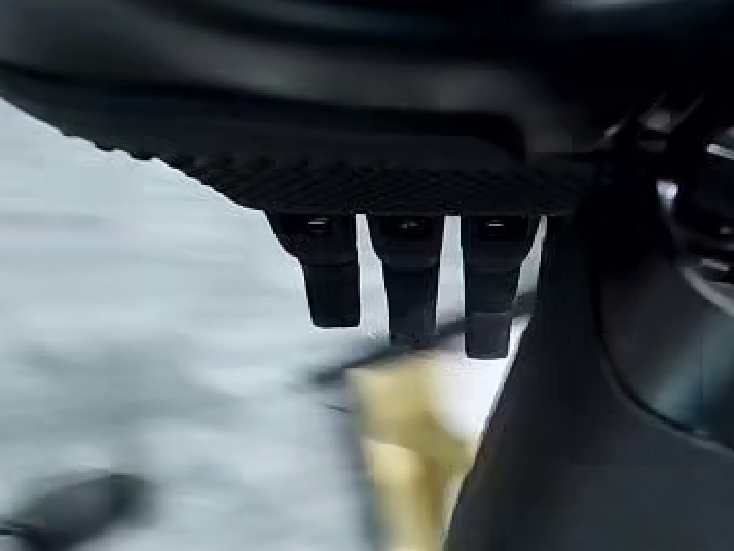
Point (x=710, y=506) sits 6 centimetres from the camera.
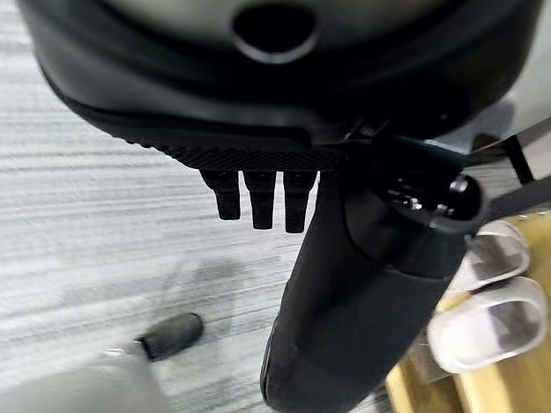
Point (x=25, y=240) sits 52 centimetres from the camera.
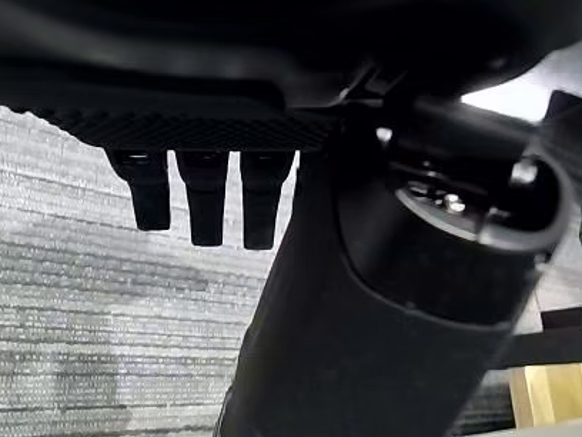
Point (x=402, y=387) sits 8 centimetres from the camera.
